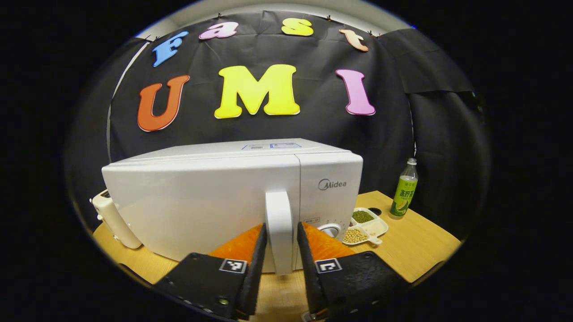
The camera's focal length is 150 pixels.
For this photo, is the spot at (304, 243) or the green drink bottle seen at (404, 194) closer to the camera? The spot at (304, 243) is closer to the camera.
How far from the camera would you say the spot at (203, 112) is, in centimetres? 50.0 centimetres.
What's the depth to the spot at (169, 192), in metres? I'd estimate 0.122 metres.
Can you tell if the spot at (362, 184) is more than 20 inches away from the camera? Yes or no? yes
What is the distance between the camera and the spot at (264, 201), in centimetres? Roughly 14.0 centimetres.
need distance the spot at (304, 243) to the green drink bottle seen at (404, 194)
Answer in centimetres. I get 37.8 centimetres.
